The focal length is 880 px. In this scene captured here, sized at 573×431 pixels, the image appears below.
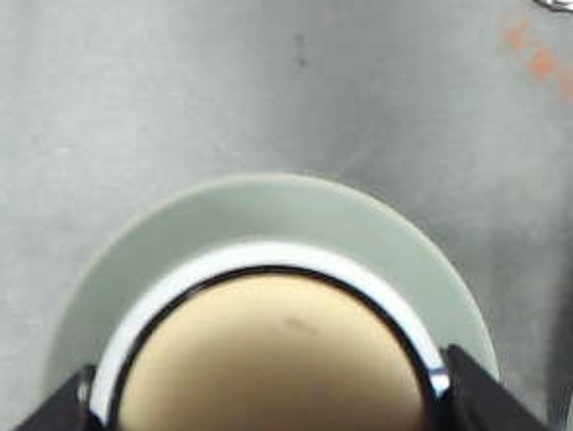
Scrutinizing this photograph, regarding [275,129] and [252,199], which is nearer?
[252,199]

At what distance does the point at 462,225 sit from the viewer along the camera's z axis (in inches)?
16.33

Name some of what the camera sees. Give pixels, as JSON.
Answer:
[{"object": "round glass lid", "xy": [28, 131]}]

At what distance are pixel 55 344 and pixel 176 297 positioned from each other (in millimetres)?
30

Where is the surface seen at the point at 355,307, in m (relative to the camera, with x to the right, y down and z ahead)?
(0.009, 0.012, 0.112)

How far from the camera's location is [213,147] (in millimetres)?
420

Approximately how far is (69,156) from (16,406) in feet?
0.379

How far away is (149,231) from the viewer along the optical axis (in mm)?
127

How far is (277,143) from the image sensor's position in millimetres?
417

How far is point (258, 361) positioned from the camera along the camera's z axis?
11.1cm

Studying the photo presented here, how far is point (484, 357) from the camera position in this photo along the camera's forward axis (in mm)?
141

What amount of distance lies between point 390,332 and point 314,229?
2.0 cm

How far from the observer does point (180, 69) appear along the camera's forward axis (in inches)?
16.70

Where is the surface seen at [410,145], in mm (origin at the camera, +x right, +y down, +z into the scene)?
(59, -34, 420)

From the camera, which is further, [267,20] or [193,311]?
[267,20]

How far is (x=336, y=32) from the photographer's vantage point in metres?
0.413

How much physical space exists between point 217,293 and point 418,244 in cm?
4.0

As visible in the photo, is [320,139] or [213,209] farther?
[320,139]
